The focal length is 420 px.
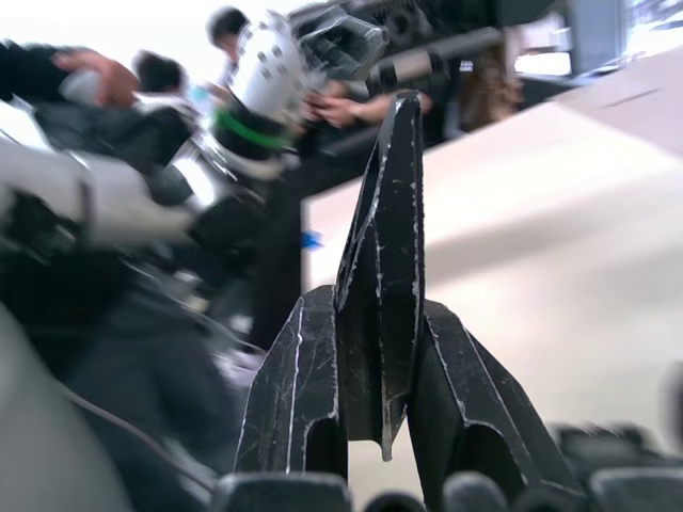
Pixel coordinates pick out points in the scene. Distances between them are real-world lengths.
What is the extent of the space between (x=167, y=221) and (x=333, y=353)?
297 mm

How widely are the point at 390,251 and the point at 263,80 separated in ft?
0.847

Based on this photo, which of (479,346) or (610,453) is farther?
(610,453)

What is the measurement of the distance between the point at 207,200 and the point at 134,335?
612 mm

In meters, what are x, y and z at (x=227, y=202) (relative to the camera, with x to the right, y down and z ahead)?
(-0.091, -0.041, 0.333)

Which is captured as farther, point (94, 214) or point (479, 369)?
point (94, 214)

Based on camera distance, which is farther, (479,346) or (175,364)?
(175,364)

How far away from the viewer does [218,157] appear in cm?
32.0

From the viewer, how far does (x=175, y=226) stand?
330mm

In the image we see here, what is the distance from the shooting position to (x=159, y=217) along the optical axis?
322 mm

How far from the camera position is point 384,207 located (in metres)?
0.069

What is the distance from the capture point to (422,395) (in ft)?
0.230

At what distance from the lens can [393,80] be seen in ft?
0.687

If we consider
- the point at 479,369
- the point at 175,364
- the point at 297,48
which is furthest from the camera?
the point at 175,364

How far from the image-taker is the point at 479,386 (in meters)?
0.062

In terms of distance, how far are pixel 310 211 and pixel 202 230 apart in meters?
0.339

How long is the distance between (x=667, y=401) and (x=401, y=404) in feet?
0.769

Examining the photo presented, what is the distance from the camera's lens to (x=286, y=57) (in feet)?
0.927

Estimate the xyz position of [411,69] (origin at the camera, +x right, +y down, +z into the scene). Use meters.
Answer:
(0.034, -0.090, 0.205)

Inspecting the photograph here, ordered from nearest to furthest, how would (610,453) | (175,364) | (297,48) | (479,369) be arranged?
(479,369) < (610,453) < (297,48) < (175,364)

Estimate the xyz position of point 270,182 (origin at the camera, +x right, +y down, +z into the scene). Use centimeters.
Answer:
(-5.9, -5.8, 34.3)

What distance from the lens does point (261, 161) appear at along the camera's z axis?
32.5cm

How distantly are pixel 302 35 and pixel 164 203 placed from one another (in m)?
0.162
